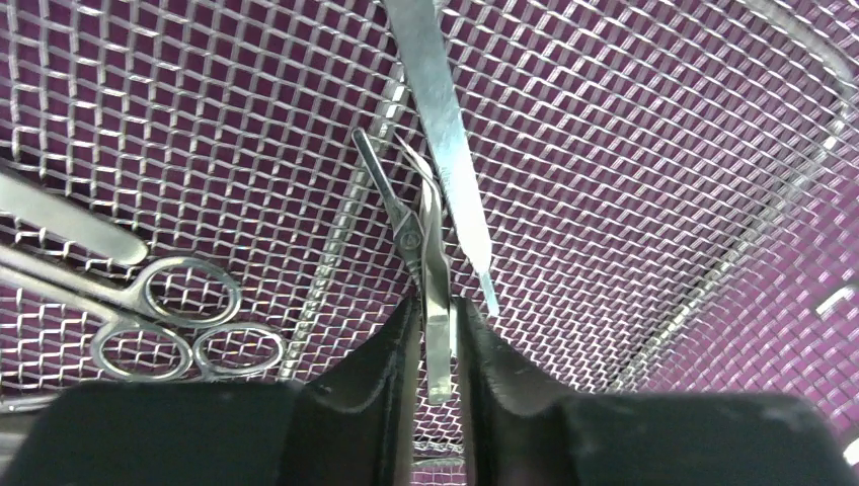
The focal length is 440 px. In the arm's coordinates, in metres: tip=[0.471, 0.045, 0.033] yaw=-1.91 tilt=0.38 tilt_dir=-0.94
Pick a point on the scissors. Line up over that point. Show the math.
Scissors: at (130, 309)
Spot straight below the gripper: (436, 300)
Gap right in the image ≈ -0.094 m
Gap up in the image ≈ 0.010 m, after correcting for the viewing angle (in raw pixels, the point is below the landing spot)
Image right, in the arm's axes = (cos(yaw), sin(yaw)) = (cos(-1.91), sin(-1.91)) = (-0.333, -0.943)
Image up, in the arm's axes = (-sin(yaw), cos(yaw)) = (0.943, -0.333)
Move = gap right * image right + gap up * image up = -0.094 * (-0.333, -0.943) + 0.010 * (0.943, -0.333) = (0.041, 0.085) m
Goal = tip + move = (0.471, 0.045) + (0.041, 0.085) = (0.512, 0.130) m
Length of the move = sqrt(0.041^2 + 0.085^2) = 0.094 m
Lined up before moving (within 0.02 m)? 0.094 >= 0.02, so no
